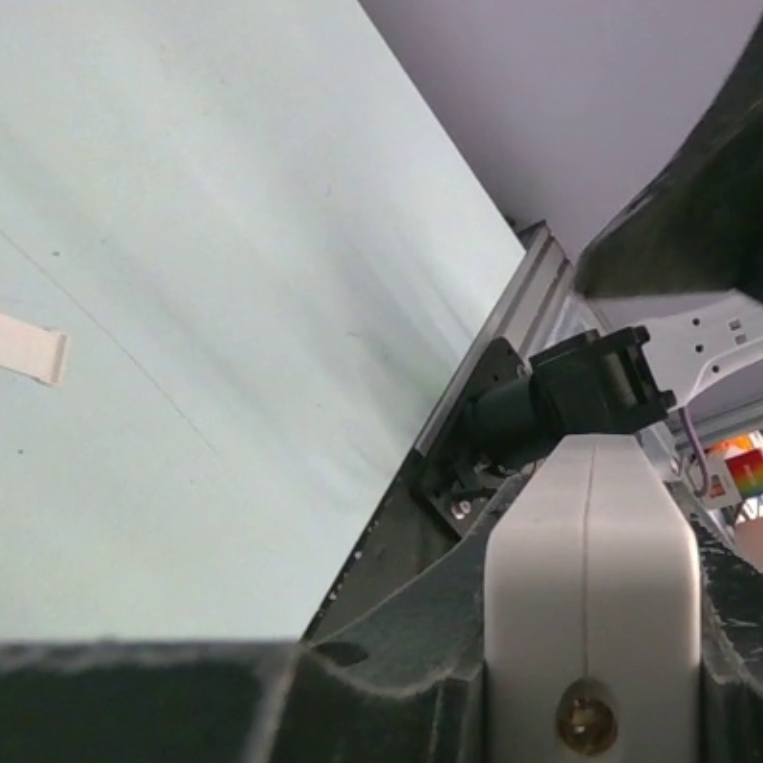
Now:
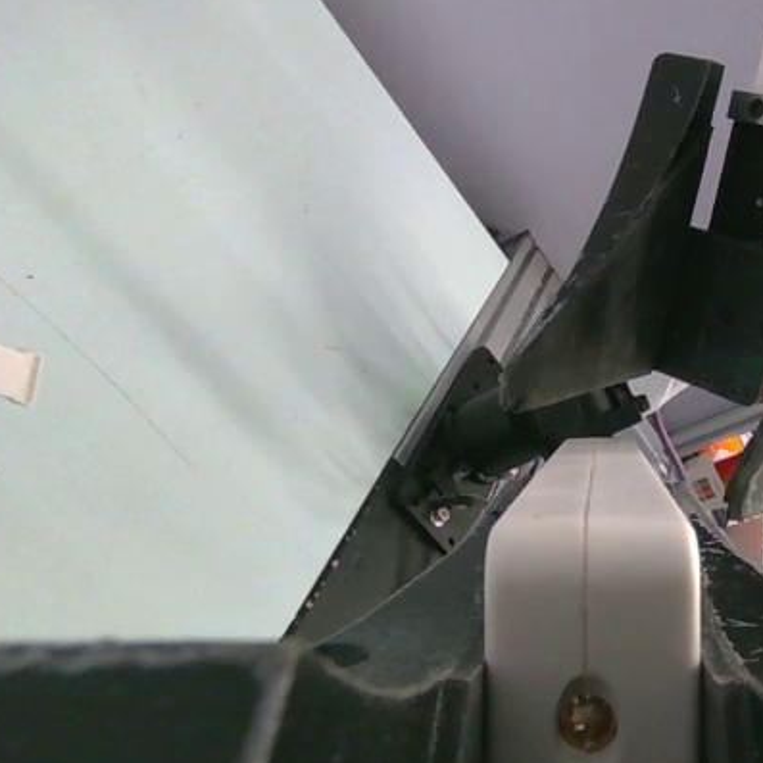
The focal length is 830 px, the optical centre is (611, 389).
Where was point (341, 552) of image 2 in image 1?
[363, 543]
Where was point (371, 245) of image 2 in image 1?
[392, 231]
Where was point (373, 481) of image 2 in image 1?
[395, 471]
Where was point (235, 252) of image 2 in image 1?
[259, 235]
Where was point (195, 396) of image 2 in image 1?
[219, 381]
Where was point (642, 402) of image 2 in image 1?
[669, 398]
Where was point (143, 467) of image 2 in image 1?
[167, 453]
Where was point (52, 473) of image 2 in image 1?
[77, 457]
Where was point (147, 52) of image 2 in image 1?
[171, 27]
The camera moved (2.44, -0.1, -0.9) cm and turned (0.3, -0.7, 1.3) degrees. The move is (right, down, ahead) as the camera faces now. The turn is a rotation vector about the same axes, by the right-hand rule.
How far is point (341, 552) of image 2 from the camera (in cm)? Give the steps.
Same point in image 1: (363, 543)
Lens distortion: small
With the camera's turn undone = (363, 543) rotated by (-0.3, 0.7, -1.3) degrees = (377, 552)
Parallax in x = 377 − 341 = 36 px
Pixels from centre = 377 − 611 = -234 px
Depth = (focal length × move right − pixels from centre × move ahead) ÷ parallax = (830 × 2.44 − (-234) × (-0.9)) ÷ 36 = (2025.2 − 210.6) ÷ 36 = 1814.6 ÷ 36 = 50.4 cm
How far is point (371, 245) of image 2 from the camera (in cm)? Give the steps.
Same point in image 1: (392, 231)
Lens distortion: small
With the camera's turn undone = (392, 231) rotated by (-0.3, 0.7, -1.3) degrees = (400, 241)
Parallax in x = 400 − 371 = 29 px
Pixels from centre = 400 − 611 = -211 px
Depth = (focal length × move right − pixels from centre × move ahead) ÷ parallax = (830 × 2.44 − (-211) × (-0.9)) ÷ 29 = (2025.2 − 189.9) ÷ 29 = 1835.3 ÷ 29 = 63.3 cm
